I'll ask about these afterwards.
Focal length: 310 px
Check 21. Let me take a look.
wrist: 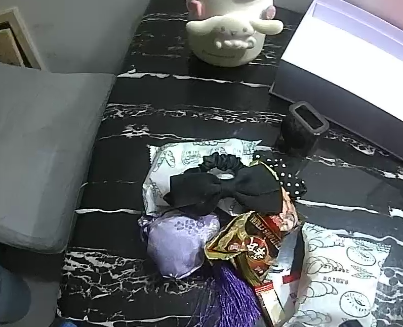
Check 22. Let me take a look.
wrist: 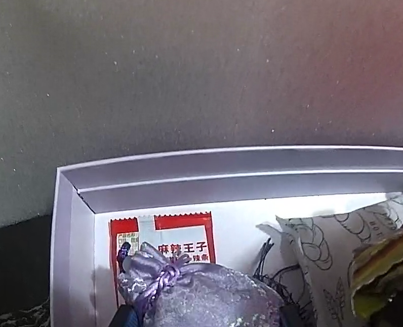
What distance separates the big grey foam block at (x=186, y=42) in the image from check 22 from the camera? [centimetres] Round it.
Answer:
Close to 10 centimeters.
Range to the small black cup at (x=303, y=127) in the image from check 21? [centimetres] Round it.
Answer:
Looks like 34 centimeters.
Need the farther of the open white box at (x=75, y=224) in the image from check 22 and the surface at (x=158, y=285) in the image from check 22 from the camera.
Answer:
The more distant is the open white box at (x=75, y=224) in the image from check 22.
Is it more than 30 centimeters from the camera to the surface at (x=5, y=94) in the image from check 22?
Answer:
No
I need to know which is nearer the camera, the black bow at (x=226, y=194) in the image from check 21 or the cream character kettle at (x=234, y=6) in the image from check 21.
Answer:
The black bow is the nearer one.
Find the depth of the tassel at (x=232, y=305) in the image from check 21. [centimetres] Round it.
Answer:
29 centimeters.
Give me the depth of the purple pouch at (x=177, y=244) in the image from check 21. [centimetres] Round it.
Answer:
Estimated at 27 centimeters.
